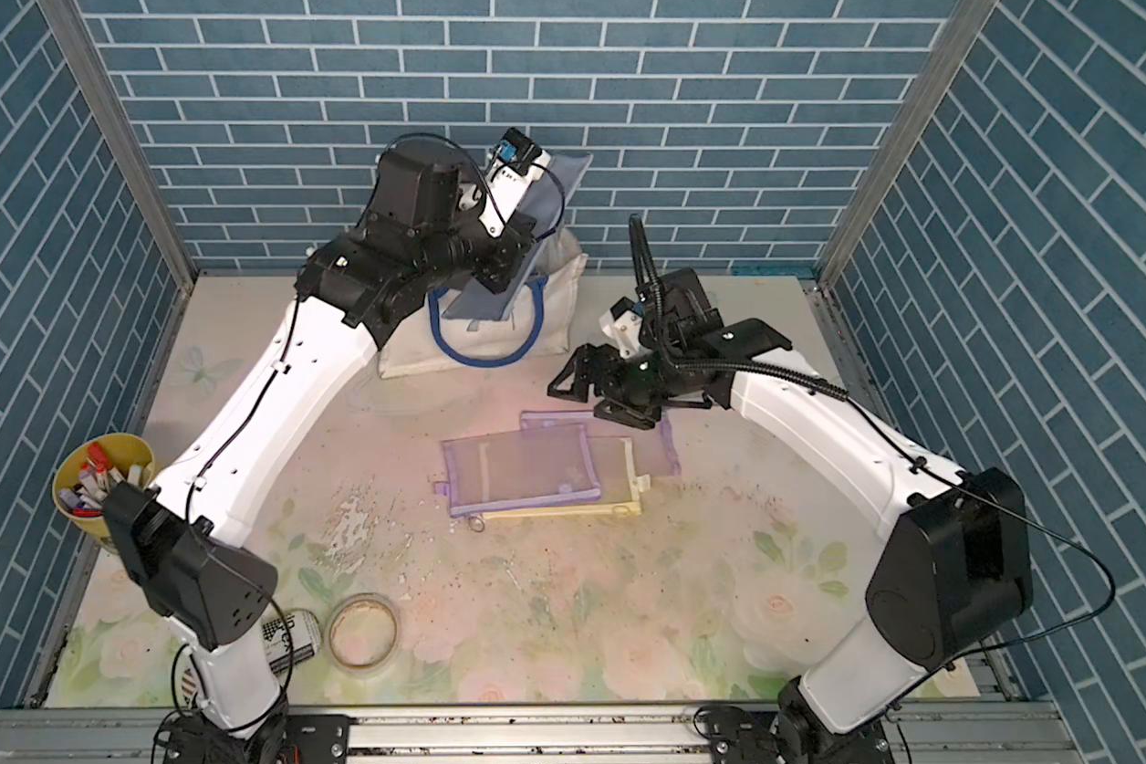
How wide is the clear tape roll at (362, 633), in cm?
9.3
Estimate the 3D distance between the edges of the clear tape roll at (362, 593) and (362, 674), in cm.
9.0
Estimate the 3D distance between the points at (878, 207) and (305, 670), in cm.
111.6
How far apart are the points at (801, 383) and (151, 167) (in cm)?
101.3
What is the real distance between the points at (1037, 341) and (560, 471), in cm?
60.5
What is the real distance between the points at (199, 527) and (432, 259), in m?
0.277
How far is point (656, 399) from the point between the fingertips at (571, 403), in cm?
13.7
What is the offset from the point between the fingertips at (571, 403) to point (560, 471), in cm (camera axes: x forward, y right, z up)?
12.1, 0.0, -11.0
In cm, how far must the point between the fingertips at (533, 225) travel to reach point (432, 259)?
18.1
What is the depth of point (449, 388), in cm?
107.7
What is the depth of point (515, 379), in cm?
107.5
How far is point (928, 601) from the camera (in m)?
0.455
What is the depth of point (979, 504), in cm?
48.5
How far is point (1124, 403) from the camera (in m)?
0.691
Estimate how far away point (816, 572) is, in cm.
88.8
